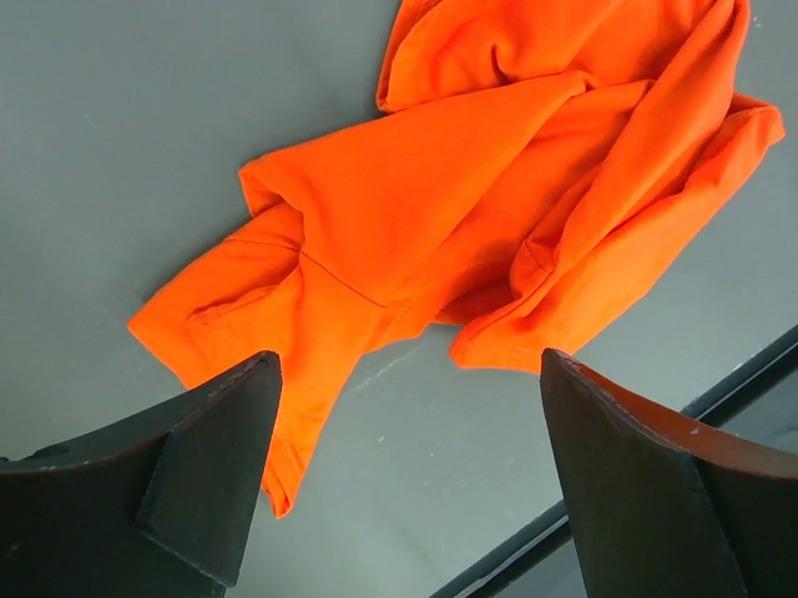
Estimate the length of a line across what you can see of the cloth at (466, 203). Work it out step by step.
Actual size ≈ 18.2 cm
Edges: (376, 94), (582, 343)
Size in the image = √((582 − 376)² + (343 − 94)²) = 323 px
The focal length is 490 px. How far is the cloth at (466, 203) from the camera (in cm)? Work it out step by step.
Distance from the camera = focal length × actual size / size in the image = 490 × 18.2 / 323 = 27.6 cm
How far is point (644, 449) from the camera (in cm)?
8.2
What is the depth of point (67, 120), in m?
0.227
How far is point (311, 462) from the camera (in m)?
0.312
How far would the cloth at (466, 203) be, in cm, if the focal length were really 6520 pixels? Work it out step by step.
Distance from the camera = focal length × actual size / size in the image = 6520 × 18.2 / 323 = 367.4 cm
